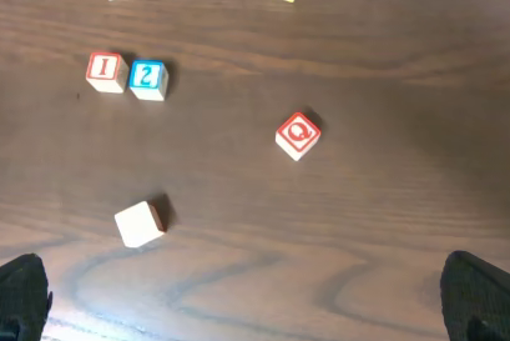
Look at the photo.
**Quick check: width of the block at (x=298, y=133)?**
0.036m or so.

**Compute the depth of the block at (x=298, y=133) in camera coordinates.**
0.373m, roughly.

